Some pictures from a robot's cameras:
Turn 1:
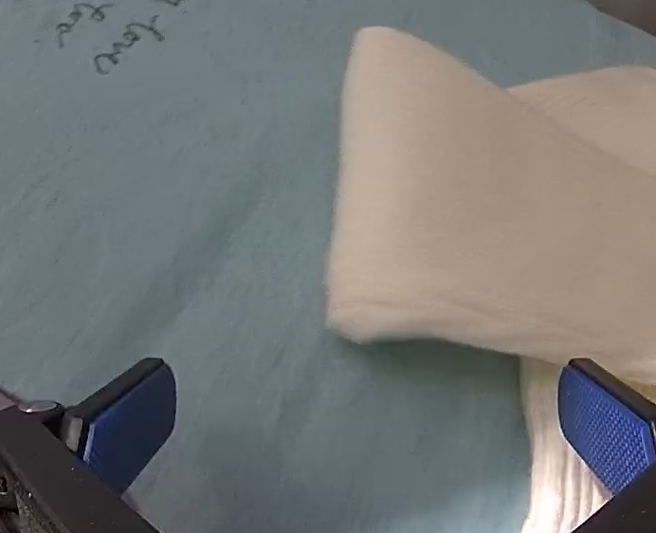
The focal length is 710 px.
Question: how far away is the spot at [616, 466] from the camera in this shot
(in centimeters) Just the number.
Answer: 11.1

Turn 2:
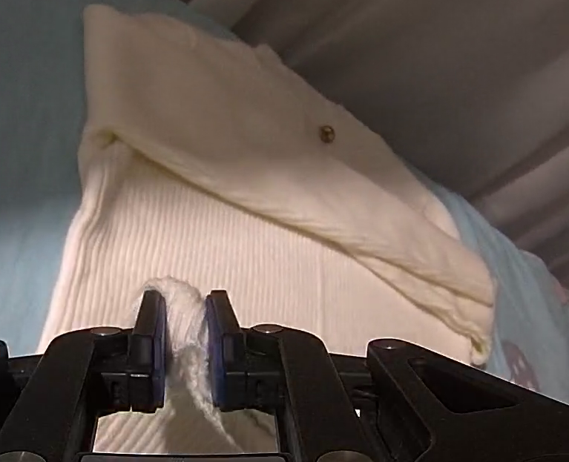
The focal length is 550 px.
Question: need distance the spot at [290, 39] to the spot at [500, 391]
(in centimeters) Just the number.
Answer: 56.5

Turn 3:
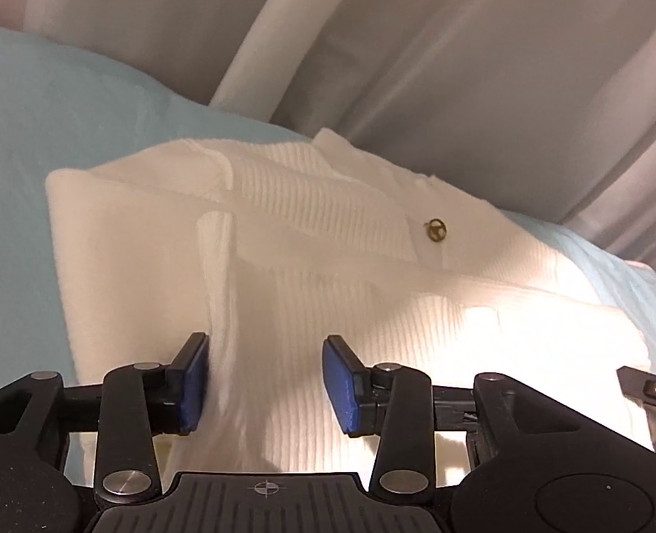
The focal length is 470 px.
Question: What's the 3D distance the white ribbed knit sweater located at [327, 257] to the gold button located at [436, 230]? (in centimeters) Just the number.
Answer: 11.5

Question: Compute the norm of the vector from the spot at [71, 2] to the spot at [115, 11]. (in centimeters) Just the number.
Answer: 3.5

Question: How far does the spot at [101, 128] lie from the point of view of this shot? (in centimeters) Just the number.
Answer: 22.9

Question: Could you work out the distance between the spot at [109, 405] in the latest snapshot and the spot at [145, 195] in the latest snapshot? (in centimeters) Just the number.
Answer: 11.8

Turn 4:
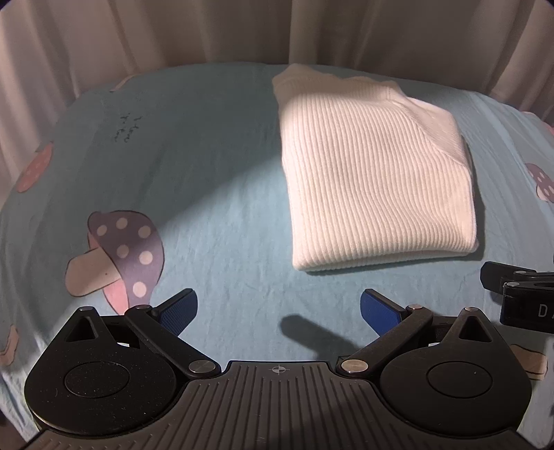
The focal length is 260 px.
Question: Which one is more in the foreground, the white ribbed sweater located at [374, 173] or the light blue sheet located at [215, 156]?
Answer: white ribbed sweater

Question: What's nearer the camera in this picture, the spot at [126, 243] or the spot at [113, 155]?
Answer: spot at [126, 243]

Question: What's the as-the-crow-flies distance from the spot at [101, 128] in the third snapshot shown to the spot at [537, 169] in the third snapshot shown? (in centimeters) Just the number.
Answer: 47.1

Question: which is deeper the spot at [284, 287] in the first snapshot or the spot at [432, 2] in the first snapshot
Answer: spot at [432, 2] in the first snapshot

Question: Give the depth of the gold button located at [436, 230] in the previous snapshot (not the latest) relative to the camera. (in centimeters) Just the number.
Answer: 30.6

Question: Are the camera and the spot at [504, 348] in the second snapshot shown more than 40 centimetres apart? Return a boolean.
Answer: True

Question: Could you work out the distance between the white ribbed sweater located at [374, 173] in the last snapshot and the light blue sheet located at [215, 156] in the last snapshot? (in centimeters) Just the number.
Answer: 17.7

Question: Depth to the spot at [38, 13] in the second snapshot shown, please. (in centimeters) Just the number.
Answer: 33.0

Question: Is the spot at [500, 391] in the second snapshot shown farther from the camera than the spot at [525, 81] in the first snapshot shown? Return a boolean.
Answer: False

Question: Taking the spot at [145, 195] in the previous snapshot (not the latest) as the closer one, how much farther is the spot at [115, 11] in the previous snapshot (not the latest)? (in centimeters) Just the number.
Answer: 10.4

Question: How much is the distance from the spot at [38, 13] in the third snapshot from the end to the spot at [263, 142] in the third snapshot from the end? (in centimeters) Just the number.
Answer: 18.8

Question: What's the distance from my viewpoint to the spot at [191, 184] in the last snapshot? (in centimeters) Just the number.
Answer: 26.5

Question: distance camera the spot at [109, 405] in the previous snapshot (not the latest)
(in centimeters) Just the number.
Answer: 8.0

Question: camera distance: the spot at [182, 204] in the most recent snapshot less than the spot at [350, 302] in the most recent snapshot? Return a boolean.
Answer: False

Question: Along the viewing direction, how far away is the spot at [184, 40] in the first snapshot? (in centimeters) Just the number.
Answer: 26.3

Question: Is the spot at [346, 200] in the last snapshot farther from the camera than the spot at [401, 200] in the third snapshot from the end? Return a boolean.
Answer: False

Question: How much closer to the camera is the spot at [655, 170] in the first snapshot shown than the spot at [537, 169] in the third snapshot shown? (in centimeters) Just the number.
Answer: 27.7

